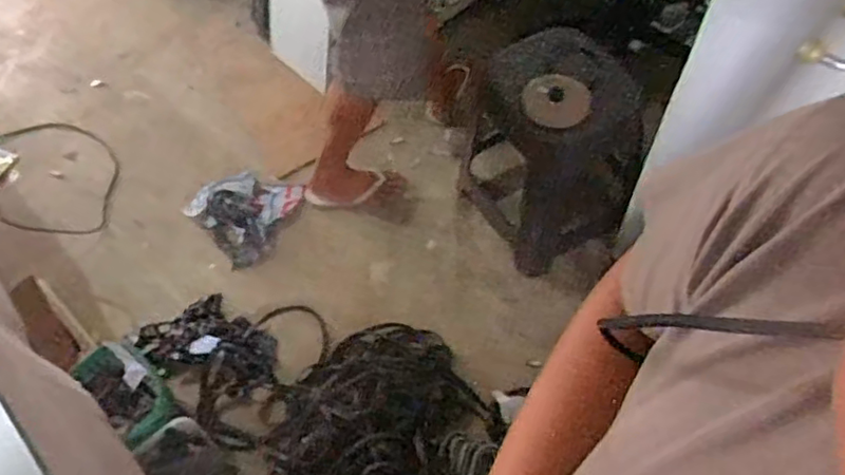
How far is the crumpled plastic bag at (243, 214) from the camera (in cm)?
176.6
